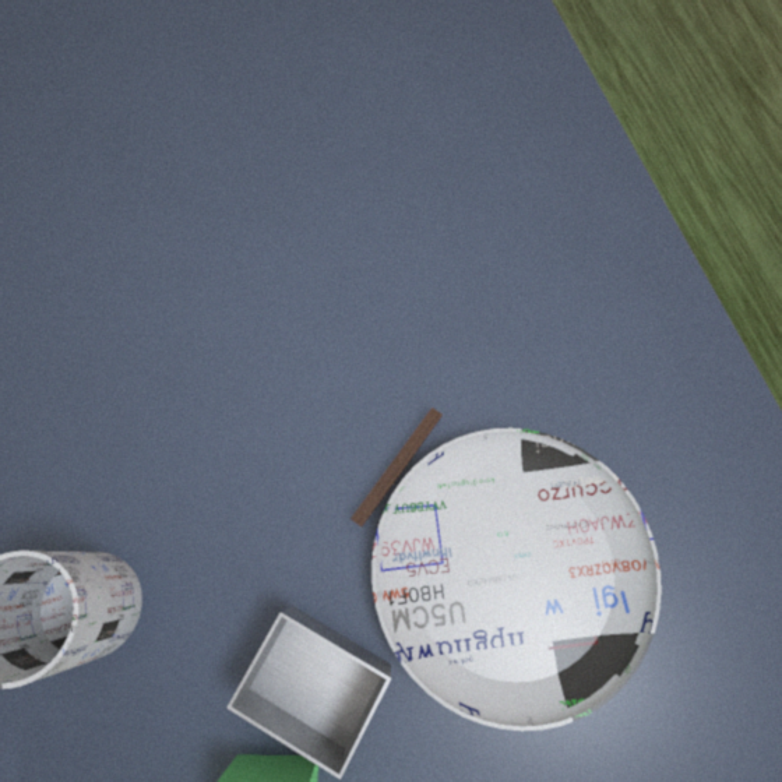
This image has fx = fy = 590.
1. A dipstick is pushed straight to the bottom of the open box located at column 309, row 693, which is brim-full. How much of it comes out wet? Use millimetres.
Approximately 43 millimetres.
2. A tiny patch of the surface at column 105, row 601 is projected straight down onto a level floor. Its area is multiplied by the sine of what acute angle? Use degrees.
Approximately 0 degrees.
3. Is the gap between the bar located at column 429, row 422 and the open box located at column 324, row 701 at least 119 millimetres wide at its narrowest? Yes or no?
No.
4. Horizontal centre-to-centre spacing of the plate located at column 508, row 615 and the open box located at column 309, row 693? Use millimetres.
Approximately 134 millimetres.
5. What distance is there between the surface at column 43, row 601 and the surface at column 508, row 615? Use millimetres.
Approximately 287 millimetres.
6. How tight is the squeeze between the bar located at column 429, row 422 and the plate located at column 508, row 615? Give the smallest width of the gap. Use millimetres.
Approximately 8 millimetres.
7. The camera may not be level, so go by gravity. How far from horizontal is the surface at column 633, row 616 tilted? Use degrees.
Approximately 32 degrees.
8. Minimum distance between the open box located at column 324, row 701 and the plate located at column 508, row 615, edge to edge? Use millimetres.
Approximately 7 millimetres.
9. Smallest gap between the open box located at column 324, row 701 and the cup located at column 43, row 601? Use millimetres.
Approximately 79 millimetres.
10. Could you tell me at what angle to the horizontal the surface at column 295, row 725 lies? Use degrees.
Approximately 89 degrees.
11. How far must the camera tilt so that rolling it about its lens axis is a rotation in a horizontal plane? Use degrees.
Approximately 16 degrees.
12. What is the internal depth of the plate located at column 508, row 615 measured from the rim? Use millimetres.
Approximately 16 millimetres.
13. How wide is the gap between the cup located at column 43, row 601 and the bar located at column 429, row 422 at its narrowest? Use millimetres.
Approximately 137 millimetres.
